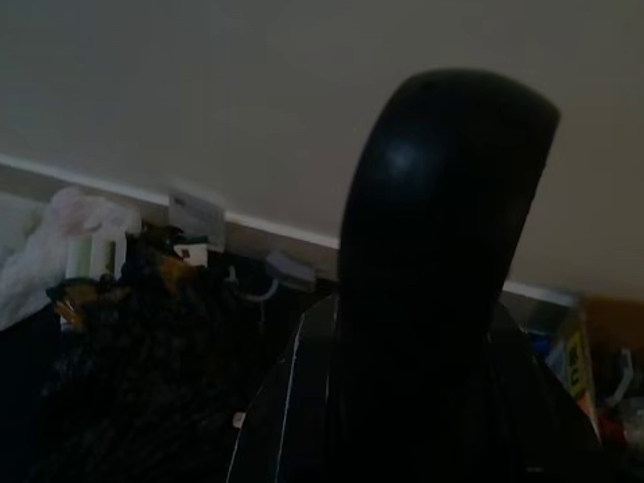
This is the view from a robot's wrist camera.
> Can you estimate how far point x=527, y=18 is from point x=76, y=160? I need it in cm.
61.4
> Can you estimate how far point x=571, y=304 is from point x=96, y=183? I need it in cm.
64.8
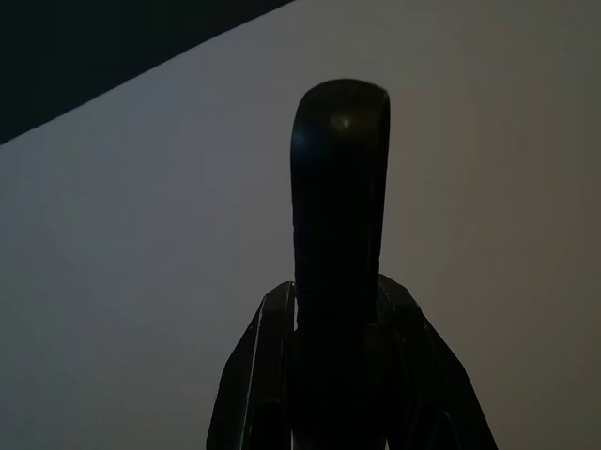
> Can you estimate how far point x=414, y=347 is from point x=393, y=323? I need it in cm.
0.8
> Can you estimate how far point x=448, y=400 is from point x=214, y=427? I need it in cm.
3.9
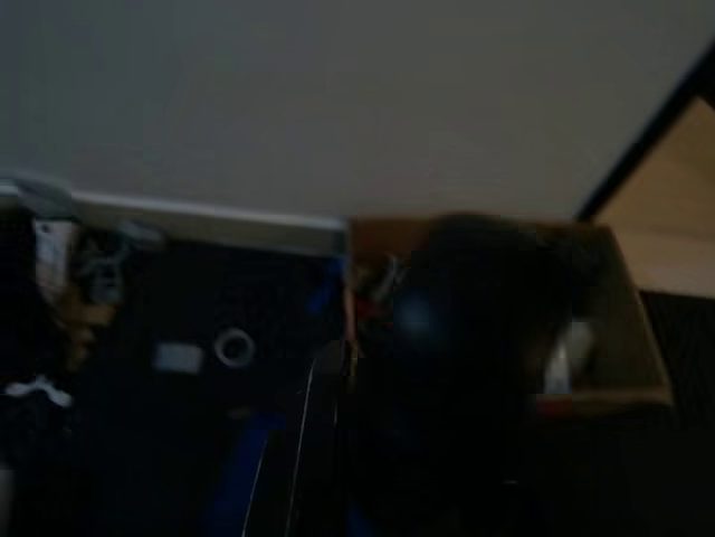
> Can you estimate how far point x=502, y=60 is from point x=22, y=375? I need it in cm.
71.5
> Can you estimate how far point x=320, y=40 is from point x=299, y=224? I need it in cm.
30.2
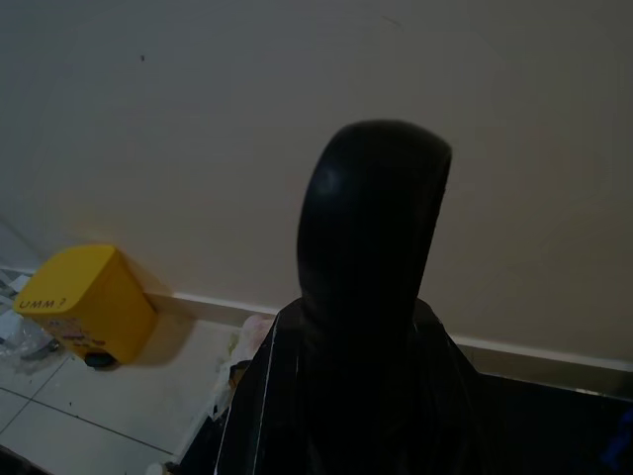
> Can you estimate how far point x=368, y=15 is from point x=310, y=366? I need it in cm.
40.7
> Can you estimate how far point x=433, y=333 is from point x=101, y=456? I need it in cm.
95.7
